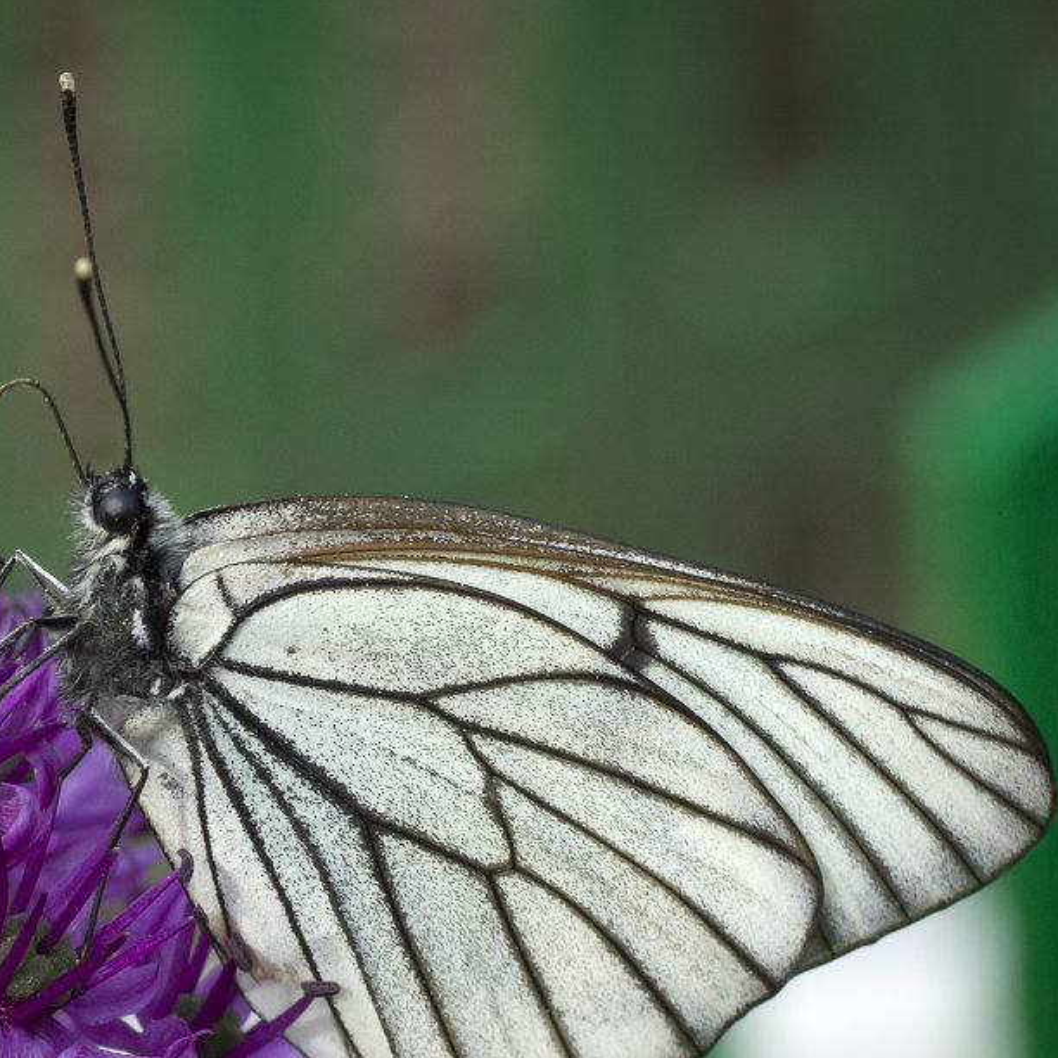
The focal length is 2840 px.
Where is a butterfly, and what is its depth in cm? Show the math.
Location: (521, 775)
Edge pixels: (61, 680), (1003, 870)
Apparent span = sqrt((1003 - 61)^2 + (870 - 680)^2) = 961 px
True span ≈ 3.6 cm
Depth = focal length * true span / apparent span = 2840 * 3.6 / 961 = 10.6 cm
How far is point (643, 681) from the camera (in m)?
0.106
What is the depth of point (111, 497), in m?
0.109
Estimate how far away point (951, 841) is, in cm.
9.9
